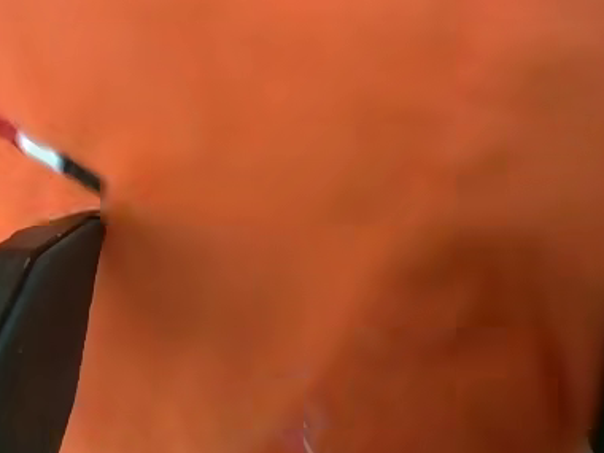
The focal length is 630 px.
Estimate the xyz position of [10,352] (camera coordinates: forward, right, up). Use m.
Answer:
(0.066, -0.031, -0.014)

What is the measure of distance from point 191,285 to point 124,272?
0.012m

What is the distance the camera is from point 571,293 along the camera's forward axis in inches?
3.23

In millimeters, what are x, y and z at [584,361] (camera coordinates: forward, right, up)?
(83, 36, -17)

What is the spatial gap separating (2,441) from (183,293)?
0.038 metres

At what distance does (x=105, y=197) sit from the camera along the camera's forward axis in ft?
0.342

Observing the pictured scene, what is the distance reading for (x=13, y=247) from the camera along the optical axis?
79mm

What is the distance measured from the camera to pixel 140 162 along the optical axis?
101 millimetres

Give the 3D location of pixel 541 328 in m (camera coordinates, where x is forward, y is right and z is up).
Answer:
(0.083, 0.030, -0.013)

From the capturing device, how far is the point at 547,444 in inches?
3.33

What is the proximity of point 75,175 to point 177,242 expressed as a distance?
2.8 centimetres

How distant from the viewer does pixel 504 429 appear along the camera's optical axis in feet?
0.277

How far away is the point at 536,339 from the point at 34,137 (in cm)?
9.6

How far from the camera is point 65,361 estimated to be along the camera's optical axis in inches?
3.35

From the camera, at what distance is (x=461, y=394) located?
8.4 centimetres

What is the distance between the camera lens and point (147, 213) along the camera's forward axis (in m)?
0.099
